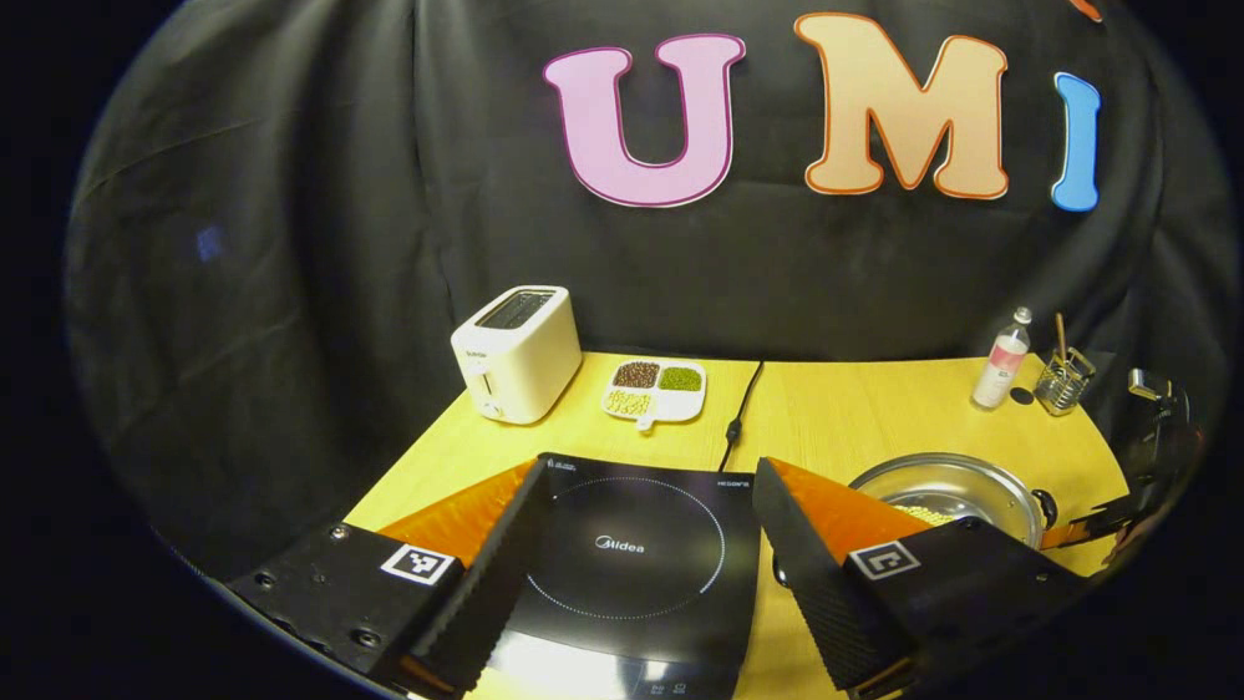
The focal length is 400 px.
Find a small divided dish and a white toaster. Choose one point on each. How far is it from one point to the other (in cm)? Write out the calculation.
Small divided dish: pixel (656, 387), depth ≈ 61.0 cm
White toaster: pixel (518, 353), depth ≈ 50.8 cm
Gap across the image ≈ 20.2 cm
Depth gap = 61.0 - 50.8 = 10.2 cm
Total distance = √(gap across the image² + depth gap²) = √(20.2² + 10.2²) = 22.6 cm
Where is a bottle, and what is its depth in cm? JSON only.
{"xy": [983, 400], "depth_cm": 44.5}
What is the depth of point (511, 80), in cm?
54.4
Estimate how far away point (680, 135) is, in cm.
52.4
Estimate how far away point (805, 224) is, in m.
0.541
